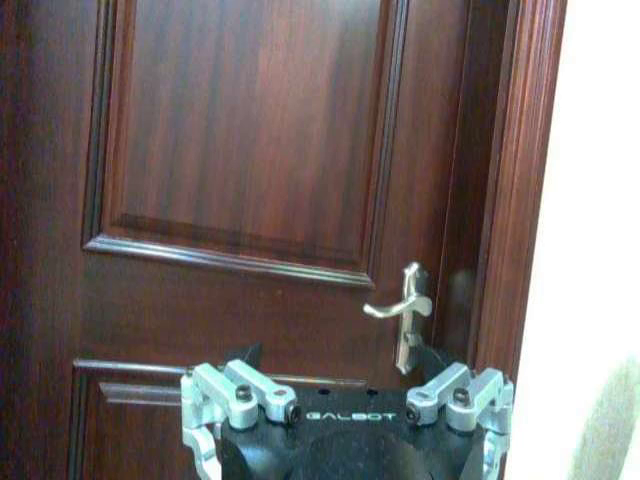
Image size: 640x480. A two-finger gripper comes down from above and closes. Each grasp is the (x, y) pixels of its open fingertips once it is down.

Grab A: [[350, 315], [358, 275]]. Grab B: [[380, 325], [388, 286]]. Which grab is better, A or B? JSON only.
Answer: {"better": "B", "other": "off_balance"}

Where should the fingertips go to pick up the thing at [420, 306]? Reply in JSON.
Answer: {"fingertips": [[392, 285], [393, 321]]}

